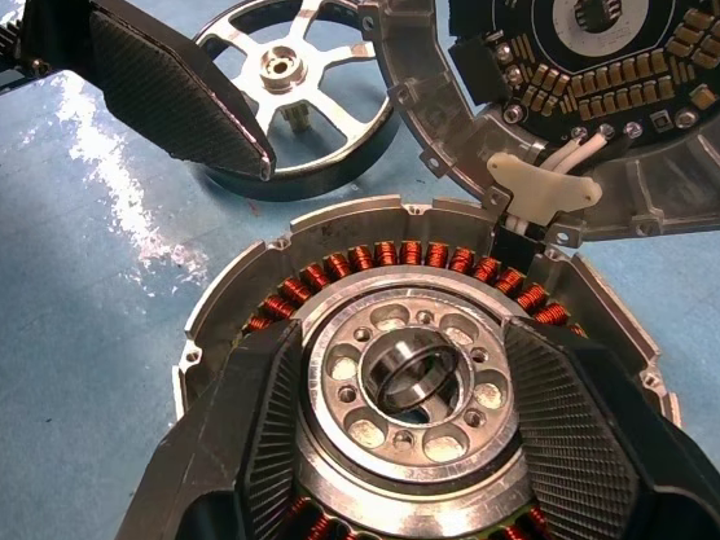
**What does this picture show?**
It shows a gripper's ridged black fingers at a partly disassembled electric motor on a blue surface, with other metal parts lying nearby.

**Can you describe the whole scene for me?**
A round metal motor with a ring of copper coils sits on a worn blue surface, with black ridged gripper fingers on either side of its center. Behind it are a spoked metal wheel-like part and a gray ring-shaped cover with a dark circuit board. Another black, textured piece reaches in from the upper left.

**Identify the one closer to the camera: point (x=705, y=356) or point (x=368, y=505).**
point (x=368, y=505)

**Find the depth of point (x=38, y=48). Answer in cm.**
12.0

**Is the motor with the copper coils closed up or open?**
It is open, with its coils exposed.

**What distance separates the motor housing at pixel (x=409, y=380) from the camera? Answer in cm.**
10.7

